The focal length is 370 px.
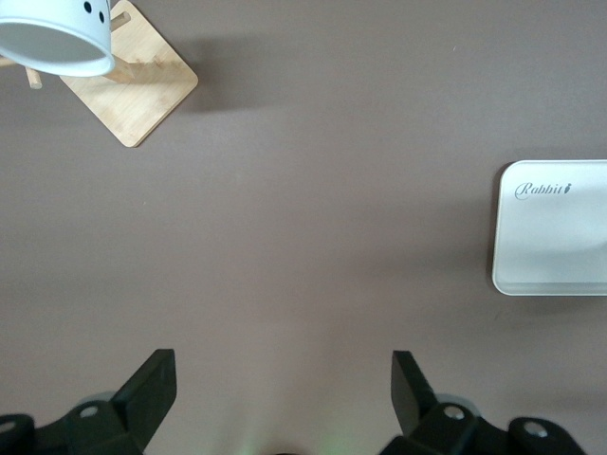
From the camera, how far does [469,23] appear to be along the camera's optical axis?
1.794ft

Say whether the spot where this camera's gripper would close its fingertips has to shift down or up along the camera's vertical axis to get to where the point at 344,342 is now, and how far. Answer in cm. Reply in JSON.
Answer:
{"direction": "down", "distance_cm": 13.2}

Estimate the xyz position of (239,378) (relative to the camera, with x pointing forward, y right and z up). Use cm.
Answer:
(66.1, -12.1, -26.6)

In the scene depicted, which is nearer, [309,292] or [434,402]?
[434,402]

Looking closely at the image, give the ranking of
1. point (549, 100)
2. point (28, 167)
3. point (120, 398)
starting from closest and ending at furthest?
point (120, 398), point (549, 100), point (28, 167)

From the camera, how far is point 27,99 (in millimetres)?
584

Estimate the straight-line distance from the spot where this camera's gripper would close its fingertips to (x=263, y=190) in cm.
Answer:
45.8

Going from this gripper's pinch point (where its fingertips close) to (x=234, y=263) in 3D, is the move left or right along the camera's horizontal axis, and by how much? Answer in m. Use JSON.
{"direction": "left", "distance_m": 0.111}

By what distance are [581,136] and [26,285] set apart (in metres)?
0.959

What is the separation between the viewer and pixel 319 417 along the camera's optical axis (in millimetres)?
671

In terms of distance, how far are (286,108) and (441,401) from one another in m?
0.528

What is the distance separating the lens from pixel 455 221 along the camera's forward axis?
60.1 cm

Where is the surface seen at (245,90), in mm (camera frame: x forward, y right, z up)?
(573, -96, 220)

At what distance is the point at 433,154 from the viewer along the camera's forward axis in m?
0.583

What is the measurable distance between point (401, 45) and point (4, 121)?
64.4 centimetres

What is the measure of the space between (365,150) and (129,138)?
0.376m

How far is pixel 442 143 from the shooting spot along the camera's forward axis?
0.579 m

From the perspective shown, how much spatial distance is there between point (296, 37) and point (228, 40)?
0.344ft

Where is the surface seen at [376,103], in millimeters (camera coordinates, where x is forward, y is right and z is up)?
(571, 108, 199)

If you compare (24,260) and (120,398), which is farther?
(24,260)

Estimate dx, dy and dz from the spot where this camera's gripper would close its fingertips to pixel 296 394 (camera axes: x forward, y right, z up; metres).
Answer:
(0.499, -0.008, -0.234)

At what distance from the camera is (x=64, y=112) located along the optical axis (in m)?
0.586

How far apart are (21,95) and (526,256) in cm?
86.1

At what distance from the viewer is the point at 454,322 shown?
631 millimetres

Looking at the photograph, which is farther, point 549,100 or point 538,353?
point 538,353

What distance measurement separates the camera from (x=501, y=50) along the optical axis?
0.553m

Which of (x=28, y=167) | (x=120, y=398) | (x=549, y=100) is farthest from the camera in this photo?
(x=28, y=167)
